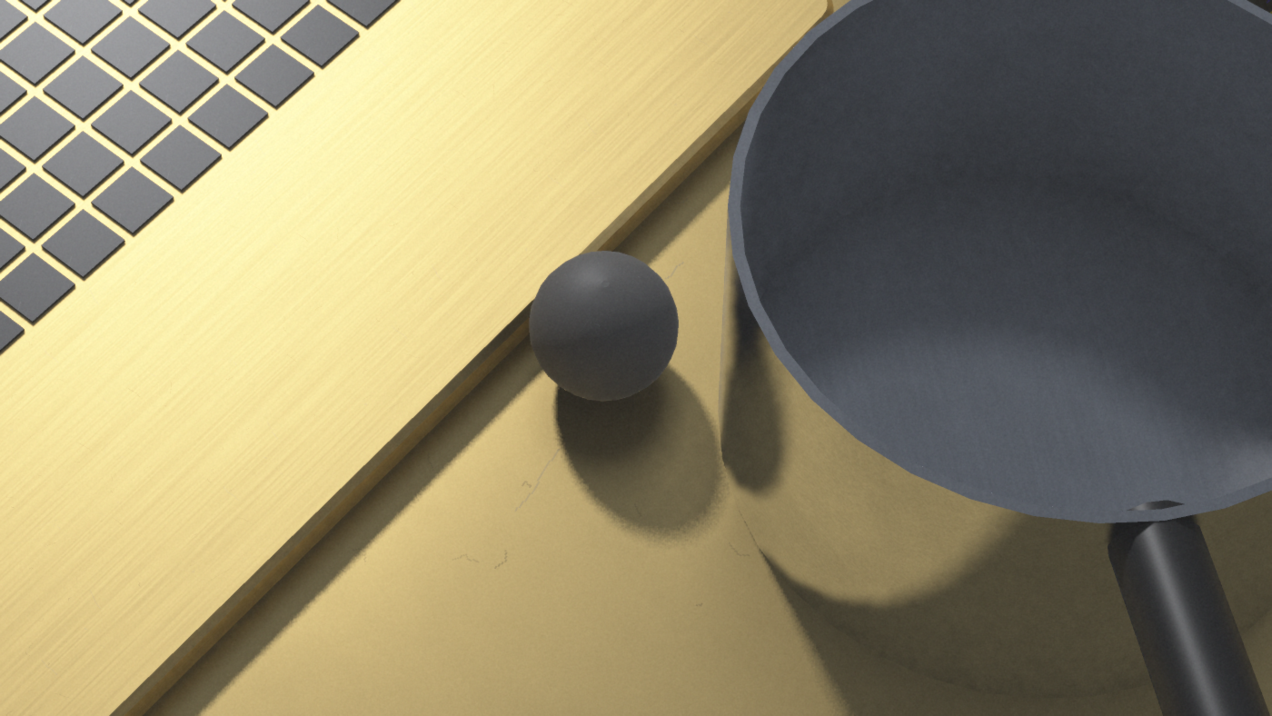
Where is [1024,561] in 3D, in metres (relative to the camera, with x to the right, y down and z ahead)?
(0.091, 0.047, 0.687)

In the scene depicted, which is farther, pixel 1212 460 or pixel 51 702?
pixel 1212 460

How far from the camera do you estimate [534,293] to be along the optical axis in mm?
797

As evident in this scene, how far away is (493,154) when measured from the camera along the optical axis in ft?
2.69

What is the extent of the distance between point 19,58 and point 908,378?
0.27 m

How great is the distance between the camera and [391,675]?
747 mm

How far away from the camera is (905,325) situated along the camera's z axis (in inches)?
31.66

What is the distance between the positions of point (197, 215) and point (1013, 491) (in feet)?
0.77

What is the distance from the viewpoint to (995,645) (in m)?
0.73

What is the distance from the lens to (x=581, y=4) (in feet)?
2.79

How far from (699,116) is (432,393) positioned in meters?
0.12

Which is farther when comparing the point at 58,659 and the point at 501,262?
the point at 501,262

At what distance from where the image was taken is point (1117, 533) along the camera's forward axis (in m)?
0.67

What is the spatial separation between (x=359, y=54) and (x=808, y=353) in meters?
0.16

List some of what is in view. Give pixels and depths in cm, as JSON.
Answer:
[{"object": "ball", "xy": [603, 325], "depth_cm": 76.2}]

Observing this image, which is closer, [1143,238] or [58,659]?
[58,659]

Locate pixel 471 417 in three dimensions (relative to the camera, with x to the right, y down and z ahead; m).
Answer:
(-0.044, 0.016, 0.789)

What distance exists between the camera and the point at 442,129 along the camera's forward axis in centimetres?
82.6
